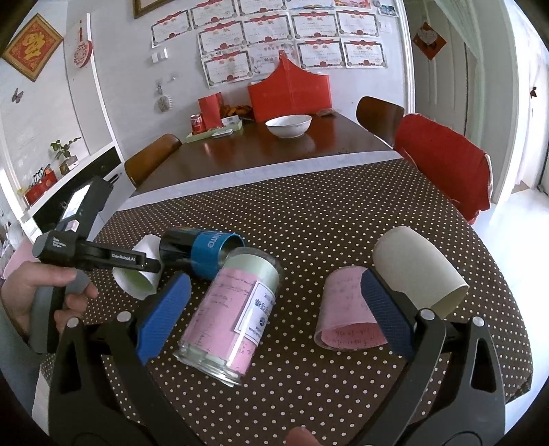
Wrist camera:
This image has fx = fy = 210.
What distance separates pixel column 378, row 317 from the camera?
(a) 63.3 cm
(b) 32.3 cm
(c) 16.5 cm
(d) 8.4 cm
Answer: (d)
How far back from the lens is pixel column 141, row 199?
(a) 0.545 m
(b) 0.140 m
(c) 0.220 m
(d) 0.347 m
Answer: (a)
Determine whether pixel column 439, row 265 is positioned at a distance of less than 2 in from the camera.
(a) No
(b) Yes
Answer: (a)
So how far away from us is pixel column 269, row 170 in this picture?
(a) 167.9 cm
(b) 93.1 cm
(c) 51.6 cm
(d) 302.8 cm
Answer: (c)
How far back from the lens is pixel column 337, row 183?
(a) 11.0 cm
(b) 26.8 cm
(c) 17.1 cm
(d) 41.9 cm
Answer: (d)
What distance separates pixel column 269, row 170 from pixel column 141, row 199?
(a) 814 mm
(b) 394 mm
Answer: (b)
